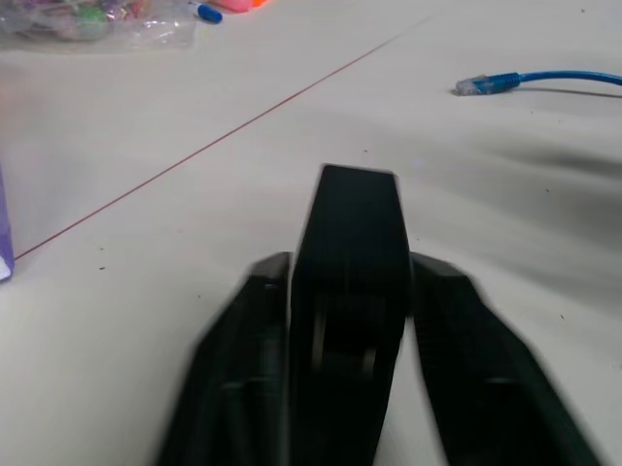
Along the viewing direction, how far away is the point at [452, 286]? 3.0 inches.
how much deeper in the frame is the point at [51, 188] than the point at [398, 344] 3.6 inches.
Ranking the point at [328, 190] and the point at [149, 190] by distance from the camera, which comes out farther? The point at [149, 190].
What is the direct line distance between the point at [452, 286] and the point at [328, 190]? 1.6 inches.
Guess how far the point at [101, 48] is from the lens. 11.9 inches.
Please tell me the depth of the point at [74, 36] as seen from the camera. 12.0 inches.
